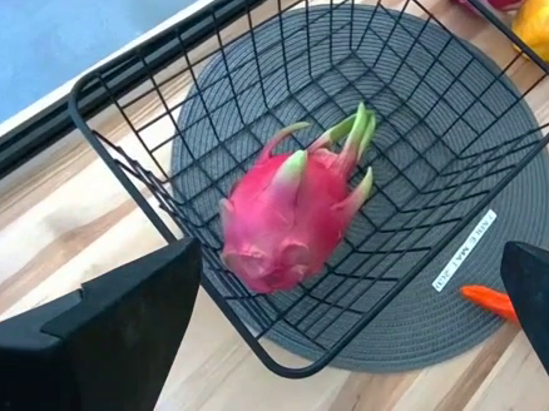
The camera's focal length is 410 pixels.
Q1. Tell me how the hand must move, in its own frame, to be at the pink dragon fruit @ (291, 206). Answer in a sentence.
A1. It's 32 mm to the left, 49 mm down and 158 mm forward.

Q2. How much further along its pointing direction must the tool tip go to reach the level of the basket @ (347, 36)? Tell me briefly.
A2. Around 370 mm to go.

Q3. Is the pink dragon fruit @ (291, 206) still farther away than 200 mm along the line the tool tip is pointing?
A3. No.

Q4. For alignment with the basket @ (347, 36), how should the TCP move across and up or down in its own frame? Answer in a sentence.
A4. The alignment correction needed for the basket @ (347, 36) in the gripper's frame is 14 mm to the right and 60 mm up.

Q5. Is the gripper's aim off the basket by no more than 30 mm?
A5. No.

